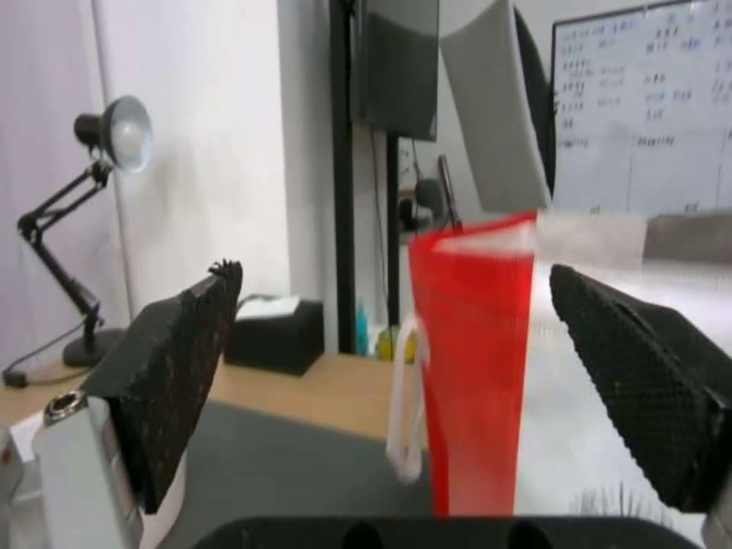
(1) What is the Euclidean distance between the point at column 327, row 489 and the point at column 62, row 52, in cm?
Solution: about 113.8 cm
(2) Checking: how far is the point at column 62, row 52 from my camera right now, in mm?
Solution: about 999 mm
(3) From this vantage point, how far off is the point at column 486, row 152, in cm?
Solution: about 179.7 cm
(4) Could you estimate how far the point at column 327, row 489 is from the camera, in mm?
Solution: about 522 mm
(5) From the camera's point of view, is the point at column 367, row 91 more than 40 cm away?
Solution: yes
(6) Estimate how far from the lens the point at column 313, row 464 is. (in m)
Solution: about 0.565 m
